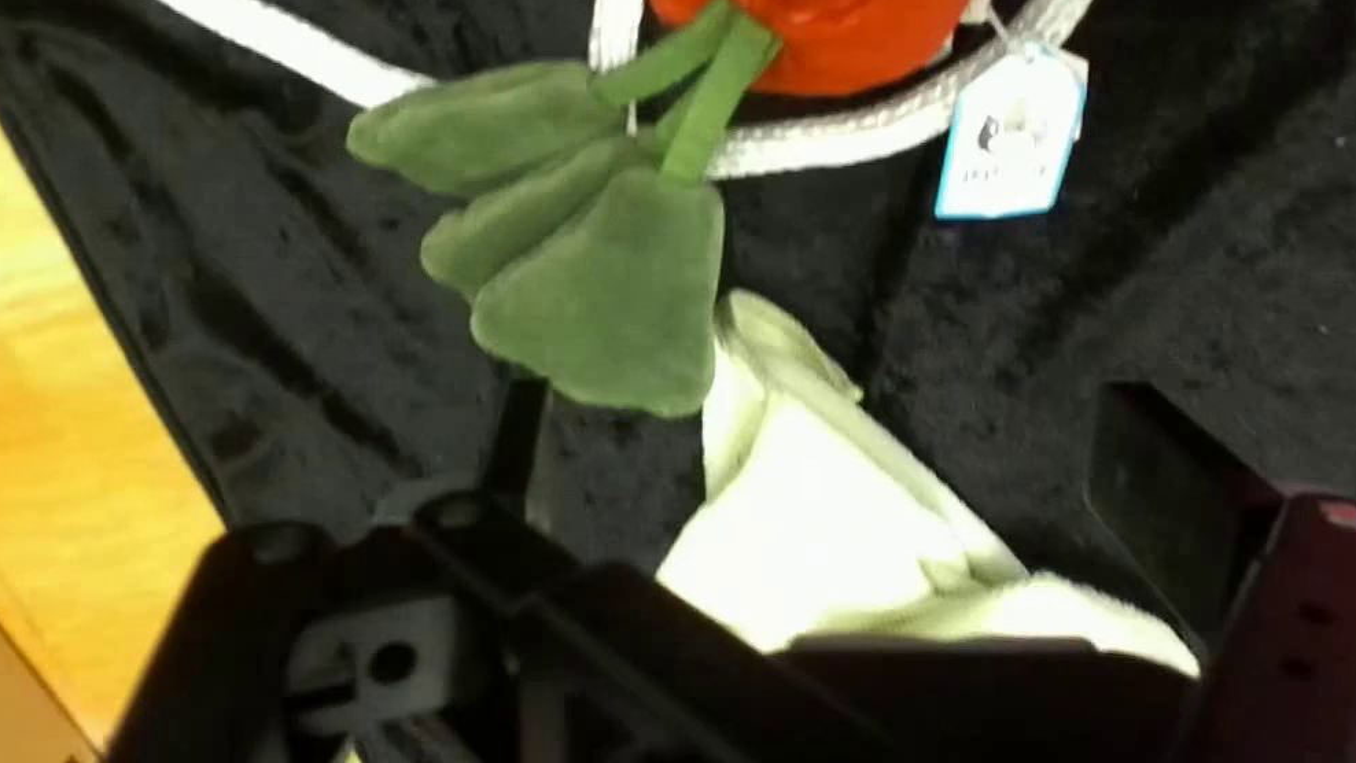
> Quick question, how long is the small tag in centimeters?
5.0
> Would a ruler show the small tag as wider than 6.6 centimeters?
no
